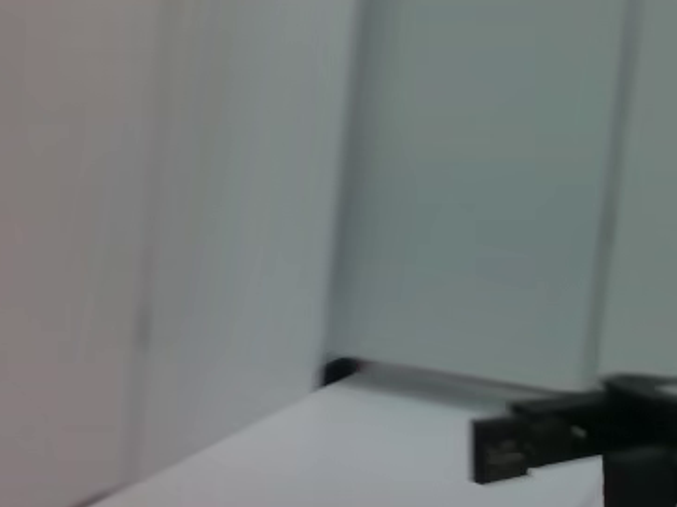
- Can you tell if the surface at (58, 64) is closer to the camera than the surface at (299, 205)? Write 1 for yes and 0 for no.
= 1
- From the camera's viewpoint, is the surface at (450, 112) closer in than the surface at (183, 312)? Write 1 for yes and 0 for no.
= 0
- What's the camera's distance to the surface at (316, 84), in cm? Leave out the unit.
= 100.6
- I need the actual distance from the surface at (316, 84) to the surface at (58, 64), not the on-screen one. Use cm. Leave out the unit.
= 33.8
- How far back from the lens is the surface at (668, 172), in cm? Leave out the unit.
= 99.4
